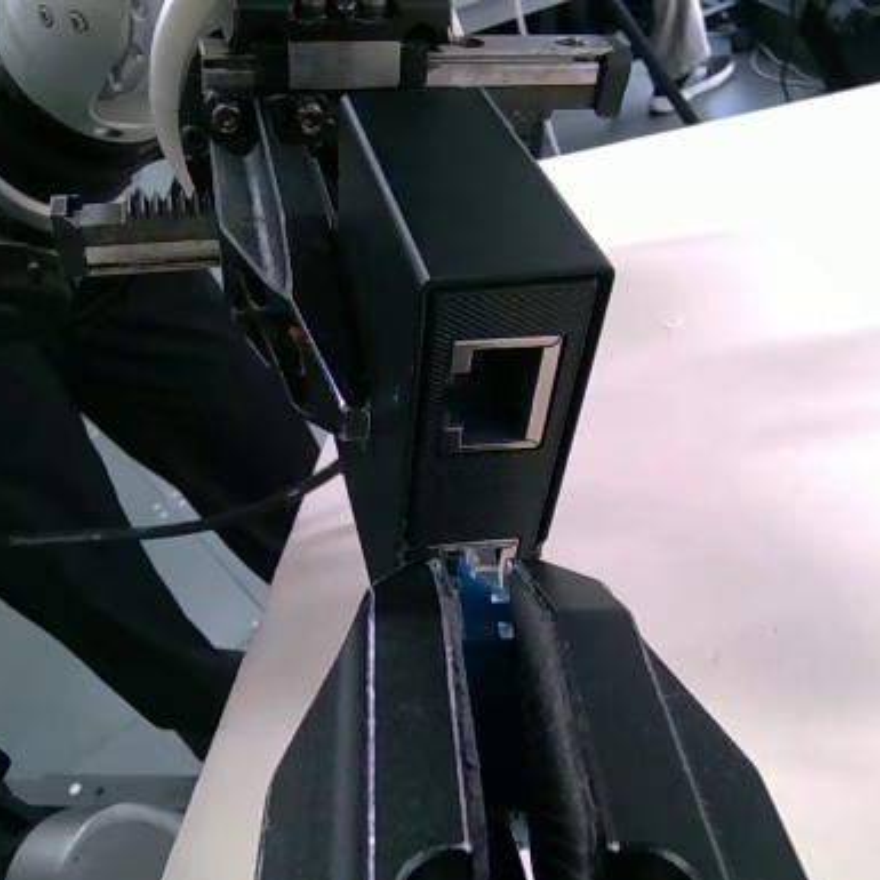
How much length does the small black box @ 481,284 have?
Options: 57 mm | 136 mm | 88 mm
57 mm
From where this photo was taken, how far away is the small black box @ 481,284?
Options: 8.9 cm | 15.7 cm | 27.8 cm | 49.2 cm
8.9 cm
